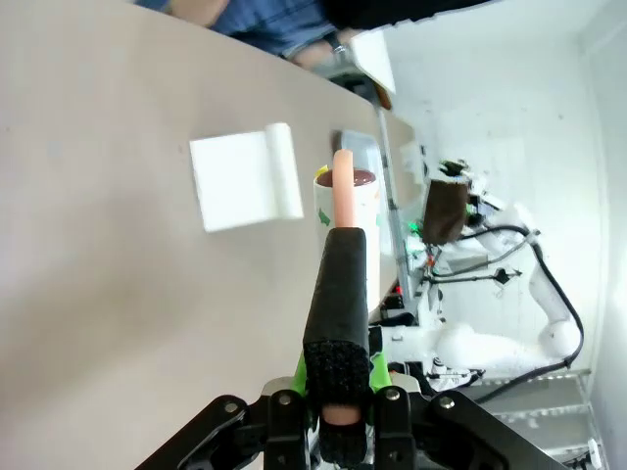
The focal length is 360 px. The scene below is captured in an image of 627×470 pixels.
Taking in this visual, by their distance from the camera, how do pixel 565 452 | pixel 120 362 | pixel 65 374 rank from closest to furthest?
1. pixel 65 374
2. pixel 120 362
3. pixel 565 452

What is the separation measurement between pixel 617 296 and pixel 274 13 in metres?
3.648

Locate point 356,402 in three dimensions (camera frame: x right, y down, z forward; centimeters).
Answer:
(1.3, 5.1, 10.3)

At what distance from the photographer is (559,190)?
299.4 centimetres

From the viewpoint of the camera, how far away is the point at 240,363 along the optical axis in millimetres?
417

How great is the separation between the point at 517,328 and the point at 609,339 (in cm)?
110.1

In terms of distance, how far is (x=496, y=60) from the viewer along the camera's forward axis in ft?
9.941

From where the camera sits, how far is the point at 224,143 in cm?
37.8

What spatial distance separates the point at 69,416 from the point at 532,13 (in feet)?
12.161

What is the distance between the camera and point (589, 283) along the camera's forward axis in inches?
116.43

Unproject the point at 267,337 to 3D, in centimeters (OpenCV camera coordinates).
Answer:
(-6.3, 13.4, 47.6)

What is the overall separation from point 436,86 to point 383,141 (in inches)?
76.60

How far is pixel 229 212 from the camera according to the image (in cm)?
38.7

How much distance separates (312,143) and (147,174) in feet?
1.305

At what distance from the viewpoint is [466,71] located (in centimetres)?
321.9

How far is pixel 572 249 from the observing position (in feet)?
9.896

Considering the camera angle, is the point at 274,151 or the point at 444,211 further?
the point at 444,211

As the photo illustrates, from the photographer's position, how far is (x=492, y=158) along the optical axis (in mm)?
3303

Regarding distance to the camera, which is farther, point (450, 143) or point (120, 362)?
point (450, 143)

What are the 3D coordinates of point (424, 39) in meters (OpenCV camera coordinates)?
(1.165, -2.100, 3.201)

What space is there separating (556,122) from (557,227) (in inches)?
42.34

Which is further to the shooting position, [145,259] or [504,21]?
[504,21]

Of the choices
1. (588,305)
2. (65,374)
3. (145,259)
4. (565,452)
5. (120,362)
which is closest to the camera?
(65,374)
